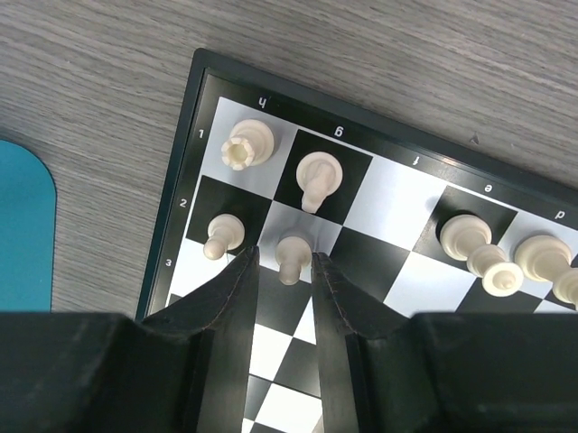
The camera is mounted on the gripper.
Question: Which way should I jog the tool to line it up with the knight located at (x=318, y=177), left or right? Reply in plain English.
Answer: With respect to the fingers, the knight located at (x=318, y=177) is located on the right.

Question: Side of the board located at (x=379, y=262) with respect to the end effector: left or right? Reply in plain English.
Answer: The side of the gripper that the board located at (x=379, y=262) is on is the right.

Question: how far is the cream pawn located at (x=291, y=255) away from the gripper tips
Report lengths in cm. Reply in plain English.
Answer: From the fingertips, the distance to the cream pawn located at (x=291, y=255) comes to 0.5 cm.

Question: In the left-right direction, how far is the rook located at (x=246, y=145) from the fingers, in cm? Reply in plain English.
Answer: Taken left-right from the claw, the rook located at (x=246, y=145) is located 1.2 cm left.

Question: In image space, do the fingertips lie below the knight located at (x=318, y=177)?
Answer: Yes.

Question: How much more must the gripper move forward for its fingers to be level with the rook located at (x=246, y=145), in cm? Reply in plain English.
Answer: Only counting the approach direction, the rook located at (x=246, y=145) is forward of the fingertip plane by 0.9 cm.

